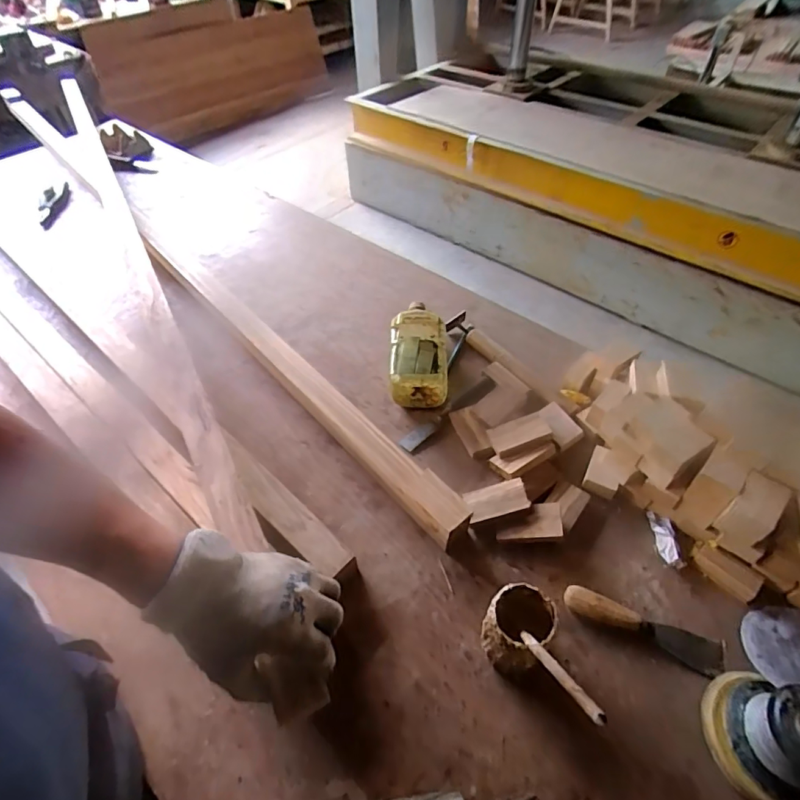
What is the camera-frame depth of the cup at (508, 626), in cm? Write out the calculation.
Edges: (517, 582), (517, 675)
True size across the line of sight: about 9.7 cm
Size in pixels = 675 - 582 = 93 px
Focal length: about 470 px
Distance = focal length * true size / size in pixels = 470 * 9.7 / 93 = 49.0 cm
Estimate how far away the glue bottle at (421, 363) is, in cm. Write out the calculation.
Edges: (418, 303), (418, 410)
True size across the line of sight: about 17.8 cm
Size in pixels = 410 - 303 = 107 px
Distance = focal length * true size / size in pixels = 470 * 17.8 / 107 = 78.2 cm
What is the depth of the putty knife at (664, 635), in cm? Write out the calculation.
Edges: (563, 599), (724, 663)
True size across the line of sight: about 19.3 cm
Size in pixels = sqrt((724 - 563)^2 + (663 - 599)^2) = 173 px
Distance = focal length * true size / size in pixels = 470 * 19.3 / 173 = 52.4 cm
